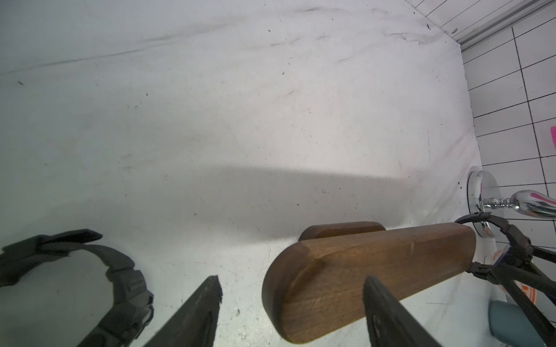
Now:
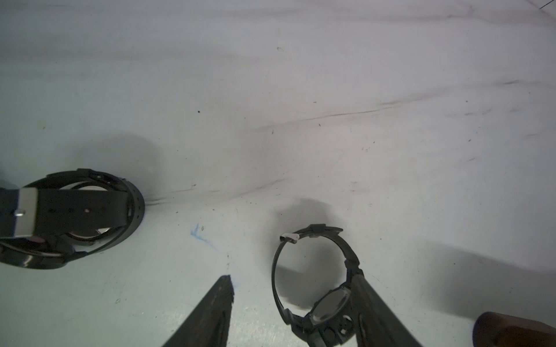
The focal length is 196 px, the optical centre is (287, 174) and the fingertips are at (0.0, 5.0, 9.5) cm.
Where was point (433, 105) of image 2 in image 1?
[228, 37]
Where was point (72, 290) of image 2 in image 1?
out of view
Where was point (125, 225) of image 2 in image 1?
out of view
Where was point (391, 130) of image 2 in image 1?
[171, 74]
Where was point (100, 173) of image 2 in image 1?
out of view
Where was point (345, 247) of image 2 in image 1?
[111, 255]
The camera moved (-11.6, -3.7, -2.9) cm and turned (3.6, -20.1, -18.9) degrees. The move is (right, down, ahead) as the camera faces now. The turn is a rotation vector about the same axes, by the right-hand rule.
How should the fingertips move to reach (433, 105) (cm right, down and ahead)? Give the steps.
In image 1: (228, 37)
Lens distortion: small
With the camera's turn undone = (228, 37) rotated by (-3.6, 20.1, 18.9) degrees = (341, 55)
Shift in x = 341 - 433 = -92 px
Pixels from centre = 341 - 287 = 54 px
Depth = (focal length * move right - pixels from centre * move ahead) / shift = (196 * (-11.6) - 54 * (-2.9)) / (-92) = (-2273.6 - (-156.6)) / (-92) = -2117 / (-92) = 23.0 cm
Right of the camera: about 17.2 cm
Down from the camera: about -7.6 cm
From the fingertips = (right, down, depth) - fingertips = (17.2, -7.6, 23.0) - (0.0, 5.0, 9.5) = (17.2, -12.6, 13.5) cm
Between the fingers? no
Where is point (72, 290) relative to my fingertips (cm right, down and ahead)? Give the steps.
In image 1: out of view, so can't triangulate
Depth by eye: about 13.7 cm
Right of the camera: about -15.1 cm
Down from the camera: about 7.6 cm
From the fingertips = (right, down, depth) - fingertips = (-15.1, 7.6, 13.7) - (0.0, 5.0, 9.5) = (-15.1, 2.6, 4.2) cm
Between the fingers? no
